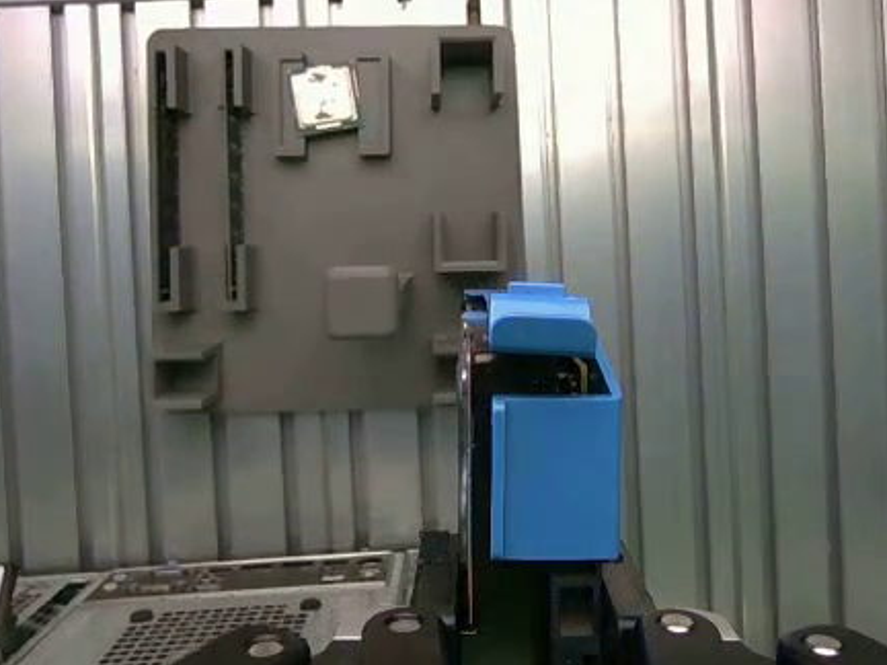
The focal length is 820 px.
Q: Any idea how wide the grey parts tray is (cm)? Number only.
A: 20.1
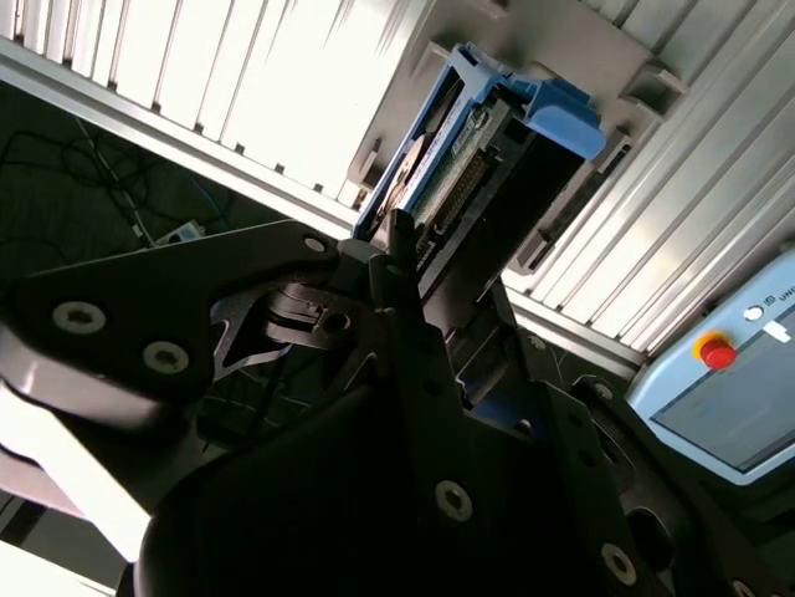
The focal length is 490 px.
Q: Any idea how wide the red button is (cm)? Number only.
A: 3.2
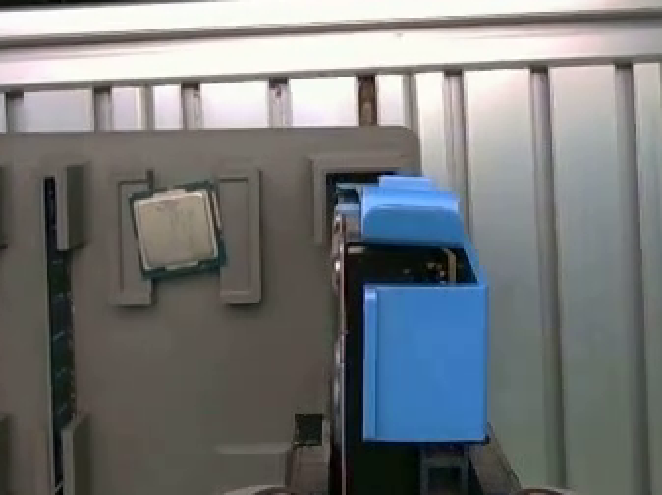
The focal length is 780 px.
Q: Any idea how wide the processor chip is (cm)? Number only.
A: 3.5
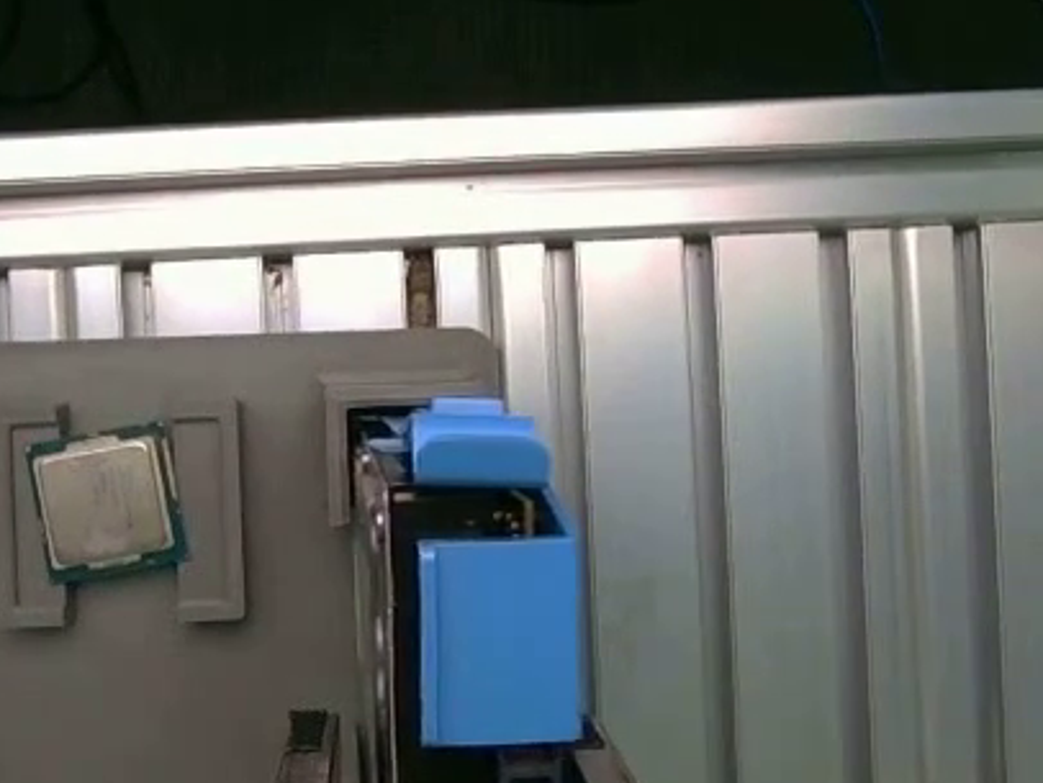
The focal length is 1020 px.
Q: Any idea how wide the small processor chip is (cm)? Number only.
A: 3.6
